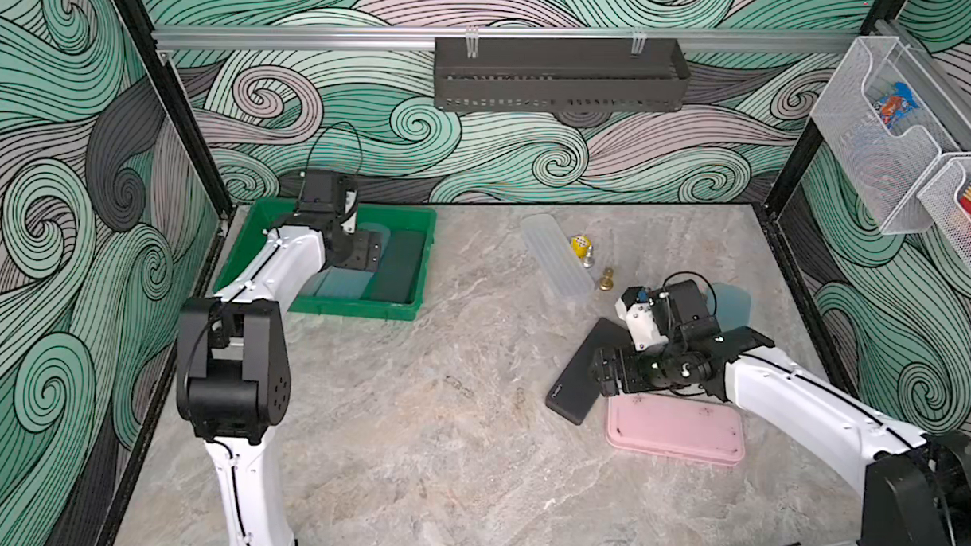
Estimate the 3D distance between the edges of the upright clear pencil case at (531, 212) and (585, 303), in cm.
23.1
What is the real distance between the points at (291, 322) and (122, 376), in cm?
27.3
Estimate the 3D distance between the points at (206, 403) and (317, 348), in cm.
46.6
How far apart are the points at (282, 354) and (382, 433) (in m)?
0.394
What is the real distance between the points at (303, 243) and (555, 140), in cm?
63.6
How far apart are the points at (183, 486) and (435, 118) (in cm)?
75.5
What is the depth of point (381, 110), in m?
1.104
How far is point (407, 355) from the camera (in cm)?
100.5
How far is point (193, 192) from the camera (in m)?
1.153
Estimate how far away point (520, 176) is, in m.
1.228
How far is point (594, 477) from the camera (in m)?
0.871
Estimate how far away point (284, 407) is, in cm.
58.0
